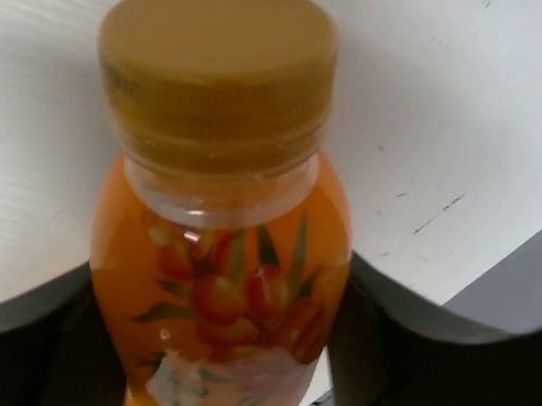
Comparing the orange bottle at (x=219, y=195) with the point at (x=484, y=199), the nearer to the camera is the orange bottle at (x=219, y=195).
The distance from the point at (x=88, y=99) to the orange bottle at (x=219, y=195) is 6.9 centimetres.
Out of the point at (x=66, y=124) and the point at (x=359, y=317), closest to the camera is the point at (x=359, y=317).
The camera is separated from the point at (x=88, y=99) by 12.4 centimetres.
